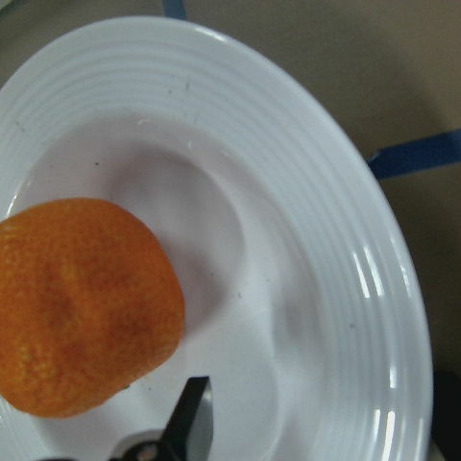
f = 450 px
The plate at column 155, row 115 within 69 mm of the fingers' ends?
No.
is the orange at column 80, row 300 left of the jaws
Yes.
